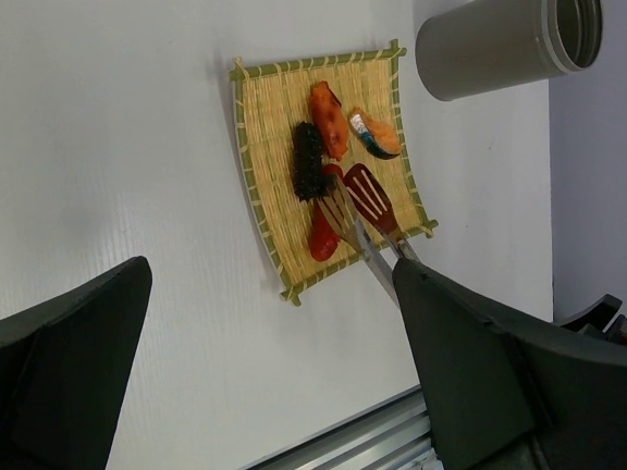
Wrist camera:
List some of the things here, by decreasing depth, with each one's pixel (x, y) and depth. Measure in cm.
red chili pepper: [323, 242], 40.5 cm
orange sausage: [324, 108], 40.4 cm
woven bamboo mat: [271, 99], 38.7 cm

